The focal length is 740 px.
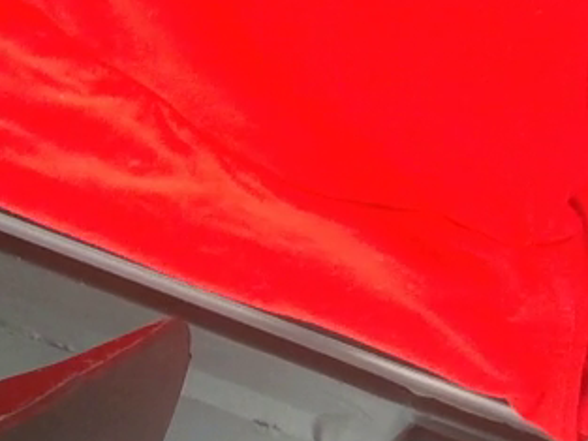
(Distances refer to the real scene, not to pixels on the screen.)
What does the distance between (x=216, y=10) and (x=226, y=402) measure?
0.222m

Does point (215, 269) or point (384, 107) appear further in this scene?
point (215, 269)

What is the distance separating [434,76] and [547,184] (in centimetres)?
5.5

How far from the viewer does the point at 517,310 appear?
0.274 m

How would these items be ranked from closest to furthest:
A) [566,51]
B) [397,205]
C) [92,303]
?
[566,51], [397,205], [92,303]

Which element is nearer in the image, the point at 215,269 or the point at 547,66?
the point at 547,66

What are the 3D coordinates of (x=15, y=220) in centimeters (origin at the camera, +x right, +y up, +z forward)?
(-10.9, 0.0, 29.9)

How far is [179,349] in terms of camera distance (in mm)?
148

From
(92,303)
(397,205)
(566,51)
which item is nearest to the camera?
(566,51)

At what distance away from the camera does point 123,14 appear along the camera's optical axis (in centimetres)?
21.2

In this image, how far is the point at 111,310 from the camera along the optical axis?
32.8 centimetres

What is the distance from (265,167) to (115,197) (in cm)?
6.1

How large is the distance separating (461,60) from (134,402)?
131mm

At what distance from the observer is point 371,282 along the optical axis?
27.3 cm

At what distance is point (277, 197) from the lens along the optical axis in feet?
0.836

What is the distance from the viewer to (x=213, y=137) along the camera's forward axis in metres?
0.242

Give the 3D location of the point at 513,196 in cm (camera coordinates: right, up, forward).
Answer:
(7.2, 0.8, 23.6)

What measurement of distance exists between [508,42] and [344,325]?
13.4cm

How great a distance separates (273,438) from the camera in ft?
1.269

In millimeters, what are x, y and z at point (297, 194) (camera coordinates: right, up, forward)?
(2, 9, 254)

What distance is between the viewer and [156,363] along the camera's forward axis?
13.5 cm

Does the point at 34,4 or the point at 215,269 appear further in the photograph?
the point at 215,269

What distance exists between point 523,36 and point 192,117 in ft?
0.342
